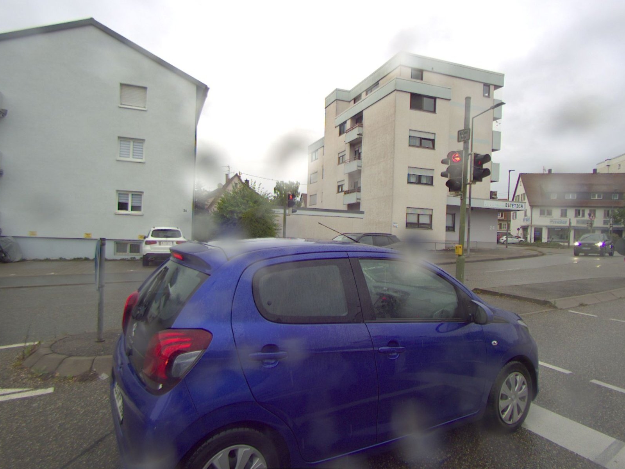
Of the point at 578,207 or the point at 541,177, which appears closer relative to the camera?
the point at 578,207

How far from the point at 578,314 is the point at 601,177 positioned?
79874 millimetres

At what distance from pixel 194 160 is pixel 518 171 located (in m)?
70.9

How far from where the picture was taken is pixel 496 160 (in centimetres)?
3565

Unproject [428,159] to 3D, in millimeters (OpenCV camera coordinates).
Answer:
(9110, -5651, 30670)

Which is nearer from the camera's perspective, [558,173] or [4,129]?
[4,129]

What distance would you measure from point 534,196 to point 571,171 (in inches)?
390

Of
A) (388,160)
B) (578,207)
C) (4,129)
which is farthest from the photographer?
(578,207)

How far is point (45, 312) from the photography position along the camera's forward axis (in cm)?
1798

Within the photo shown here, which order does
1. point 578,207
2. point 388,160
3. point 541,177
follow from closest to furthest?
point 388,160 → point 578,207 → point 541,177

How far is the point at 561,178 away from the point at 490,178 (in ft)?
152

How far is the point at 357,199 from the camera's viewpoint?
116ft

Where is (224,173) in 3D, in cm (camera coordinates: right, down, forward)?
(-1572, -1037, 6790)

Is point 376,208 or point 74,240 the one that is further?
point 376,208

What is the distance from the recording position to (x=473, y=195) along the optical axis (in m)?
32.8

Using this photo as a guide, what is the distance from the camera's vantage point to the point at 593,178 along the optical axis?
234 ft

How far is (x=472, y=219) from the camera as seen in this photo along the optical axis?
114ft

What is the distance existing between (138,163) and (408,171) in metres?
19.8

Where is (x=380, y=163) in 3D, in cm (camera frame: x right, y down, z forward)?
(541, -541, 3097)

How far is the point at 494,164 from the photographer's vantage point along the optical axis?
1399 inches

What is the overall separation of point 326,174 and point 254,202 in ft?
78.7

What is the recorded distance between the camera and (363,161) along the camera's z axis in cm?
3355

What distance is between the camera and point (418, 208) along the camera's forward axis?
30.6 meters
